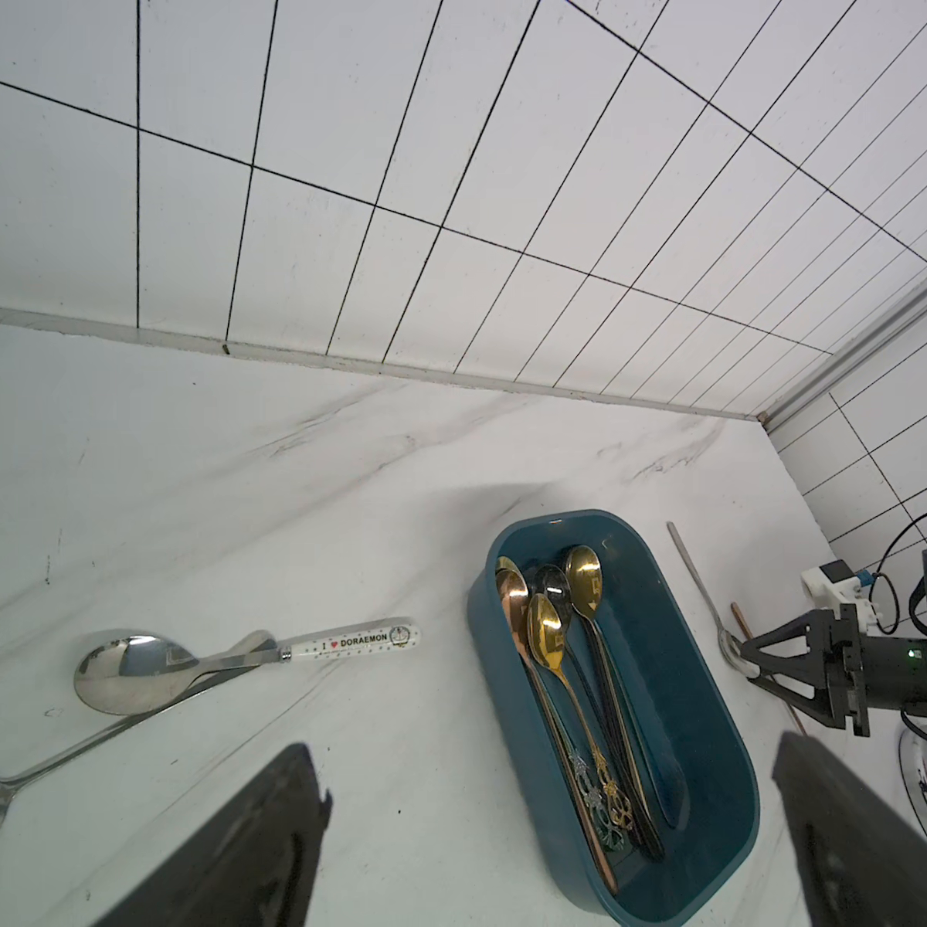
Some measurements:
Distance, please: fingertips to the gold spoon seen at (545, 626). 30.8 cm
How far off is the silver spoon seen at (138, 670) from the hand's fingertips? 28.0 cm
Left or right of the gripper: the dark teal storage box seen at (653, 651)? right
How far ahead of your fingertips is the dark teal storage box, counting only the way the gripper faces? 25.6 cm
